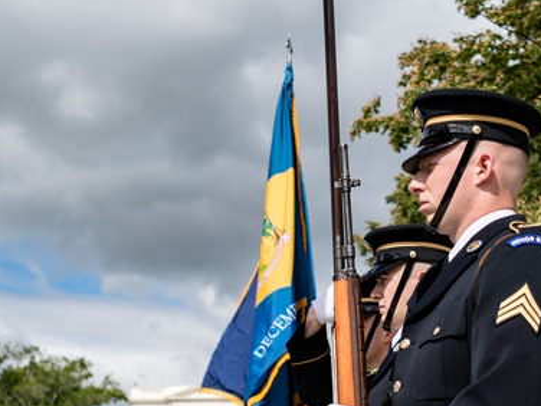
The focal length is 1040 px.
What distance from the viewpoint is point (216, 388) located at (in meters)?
6.43

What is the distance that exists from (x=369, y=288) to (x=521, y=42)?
14787 mm

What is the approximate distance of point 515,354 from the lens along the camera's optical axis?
2.58 metres

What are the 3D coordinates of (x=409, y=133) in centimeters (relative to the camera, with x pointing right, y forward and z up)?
(249, 1944, 127)

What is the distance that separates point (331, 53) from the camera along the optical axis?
3.77m

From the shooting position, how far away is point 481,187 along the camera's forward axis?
308cm

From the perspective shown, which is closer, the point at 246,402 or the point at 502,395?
the point at 502,395

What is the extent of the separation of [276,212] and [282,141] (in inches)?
19.9

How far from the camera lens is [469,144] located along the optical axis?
308 centimetres

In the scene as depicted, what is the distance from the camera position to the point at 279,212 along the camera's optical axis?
6345mm

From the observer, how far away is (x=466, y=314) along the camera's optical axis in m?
2.83

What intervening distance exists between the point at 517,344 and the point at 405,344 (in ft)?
1.70

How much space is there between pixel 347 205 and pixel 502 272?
46.0 inches

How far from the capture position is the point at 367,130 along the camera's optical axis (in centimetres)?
2080

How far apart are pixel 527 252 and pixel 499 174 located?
0.39 metres

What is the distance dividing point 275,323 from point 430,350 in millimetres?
3119

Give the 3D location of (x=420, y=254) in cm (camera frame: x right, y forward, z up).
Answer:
(67, 486, -23)

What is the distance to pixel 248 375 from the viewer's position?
608 centimetres

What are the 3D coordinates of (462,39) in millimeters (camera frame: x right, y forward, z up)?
(3378, 19174, 2910)
